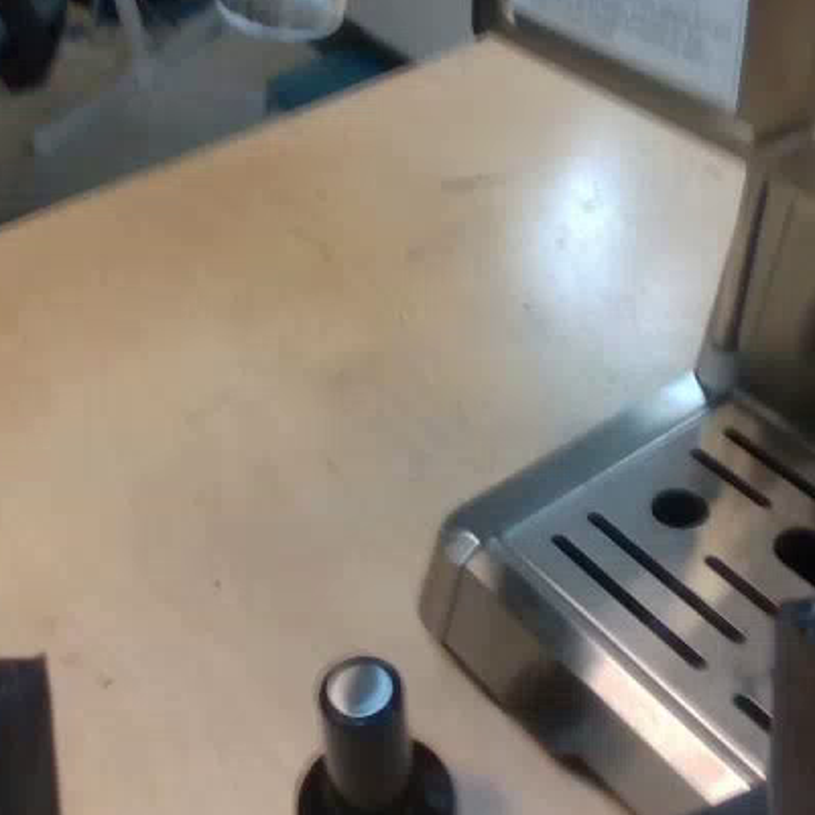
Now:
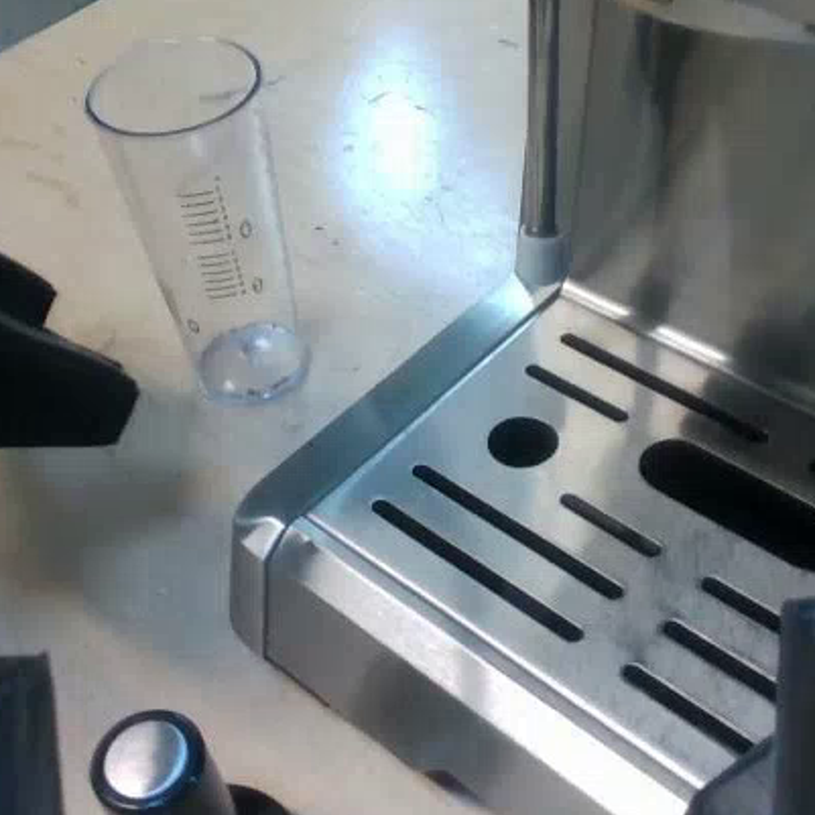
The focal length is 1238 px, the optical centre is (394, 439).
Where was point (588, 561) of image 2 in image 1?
[720, 611]
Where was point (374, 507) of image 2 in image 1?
[554, 538]
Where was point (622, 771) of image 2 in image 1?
[723, 773]
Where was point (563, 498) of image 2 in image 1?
[707, 558]
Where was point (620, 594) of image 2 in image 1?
[742, 640]
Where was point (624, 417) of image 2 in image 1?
[768, 504]
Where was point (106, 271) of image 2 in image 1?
[345, 316]
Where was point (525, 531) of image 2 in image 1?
[672, 578]
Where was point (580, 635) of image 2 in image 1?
[705, 666]
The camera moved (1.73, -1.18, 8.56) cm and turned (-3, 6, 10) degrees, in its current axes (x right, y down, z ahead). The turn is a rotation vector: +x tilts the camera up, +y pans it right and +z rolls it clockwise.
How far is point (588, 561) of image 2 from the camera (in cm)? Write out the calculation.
Match in image 1: (720, 611)
Lens distortion: small
With the camera's turn undone = (720, 611) rotated by (3, -6, -10) degrees = (602, 496)
Disparity in y = 496 - 561 = -65 px
Pixels from centre = 496 - 439 = 57 px
Depth = (focal length * move down - pixels from centre * move ahead) / disparity = (1238 * (-1.18) - 57 * 8.56) / (-65) = (-1460.84 - 487.92) / (-65) = -1948.76 / (-65) = 30.0 cm
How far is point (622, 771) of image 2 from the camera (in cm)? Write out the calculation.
Match in image 1: (723, 773)
Lens distortion: small
With the camera's turn undone = (723, 773) rotated by (3, -6, -10) degrees = (630, 649)
Disparity in y = 649 - 771 = -122 px
Pixels from centre = 649 - 439 = 210 px
Depth = (focal length * move down - pixels from centre * move ahead) / disparity = (1238 * (-1.18) - 210 * 8.56) / (-122) = (-1460.84 - 1797.6) / (-122) = -3258.44 / (-122) = 26.7 cm
